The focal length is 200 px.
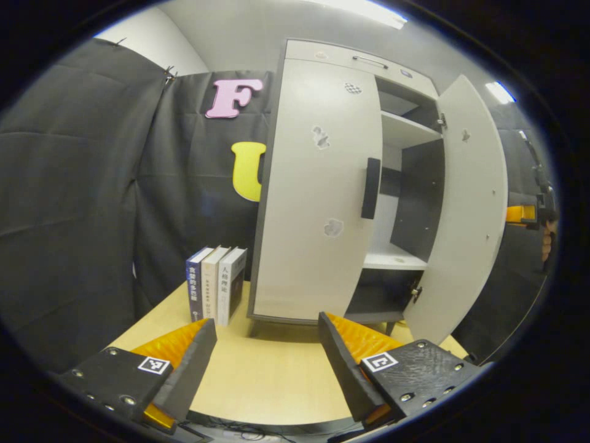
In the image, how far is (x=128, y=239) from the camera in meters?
0.699

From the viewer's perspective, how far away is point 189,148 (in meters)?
0.839

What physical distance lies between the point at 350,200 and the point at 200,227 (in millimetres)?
763

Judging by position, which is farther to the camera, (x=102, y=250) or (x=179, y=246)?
(x=179, y=246)

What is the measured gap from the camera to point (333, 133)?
0.412 metres

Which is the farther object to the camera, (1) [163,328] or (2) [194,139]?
(2) [194,139]

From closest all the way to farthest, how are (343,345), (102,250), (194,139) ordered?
(343,345)
(102,250)
(194,139)

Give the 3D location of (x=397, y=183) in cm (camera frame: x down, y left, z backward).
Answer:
(-17.8, -43.3, -72.5)

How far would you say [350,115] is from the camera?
40.5 centimetres

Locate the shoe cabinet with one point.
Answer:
(339,58)

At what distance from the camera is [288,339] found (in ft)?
1.930

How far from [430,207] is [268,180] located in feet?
1.739

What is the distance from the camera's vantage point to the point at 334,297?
1.665ft

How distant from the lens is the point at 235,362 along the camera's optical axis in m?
0.433

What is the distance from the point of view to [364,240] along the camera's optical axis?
469mm

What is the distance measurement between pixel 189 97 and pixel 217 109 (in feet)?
0.648

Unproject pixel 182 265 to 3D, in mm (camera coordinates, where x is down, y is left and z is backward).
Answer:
(275, 601, -917)

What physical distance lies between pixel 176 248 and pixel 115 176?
1.747ft
